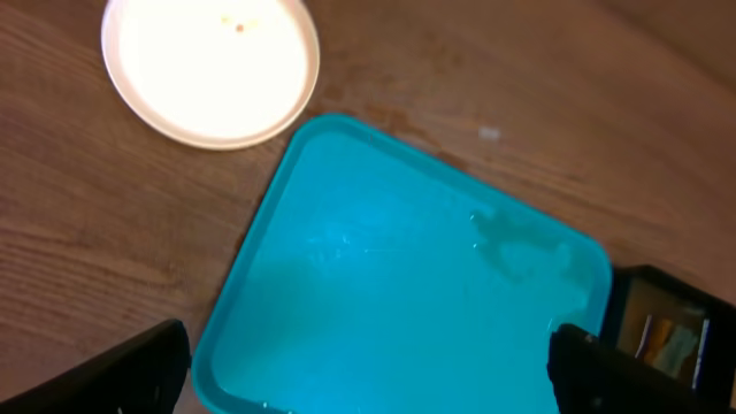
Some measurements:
1. Which object has the greater depth, the point at (69, 271) or the point at (676, 357)?
point at (676, 357)
2. What depth does the camera see the point at (361, 260) at? In inches, please.
15.1
3. For this image, determine the depth of the point at (627, 239). In inches, please.
19.0
4. Let me check the distance from the point at (69, 271) to the point at (661, 220). In inches, please.
26.8
5. i need the depth for the point at (661, 220)
In inches, please.
19.8
6. Give the depth of the point at (46, 377) relative to the camera. In inches, please.
12.0
